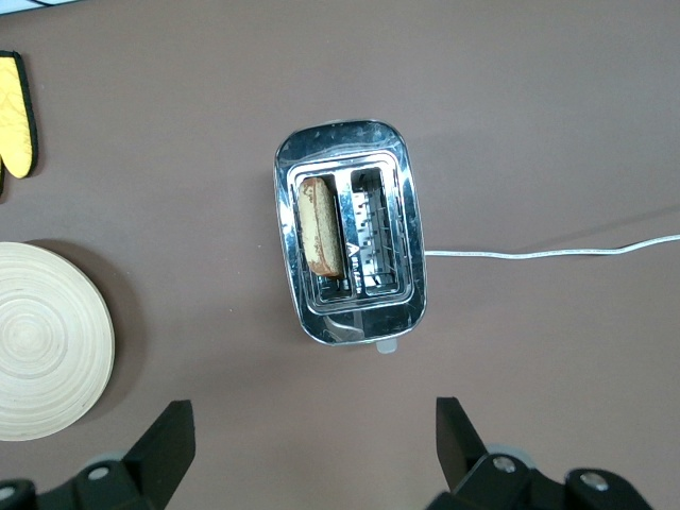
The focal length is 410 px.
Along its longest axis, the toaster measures 24.2 cm.
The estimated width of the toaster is 15.4 cm.
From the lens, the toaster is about 44.9 cm away.
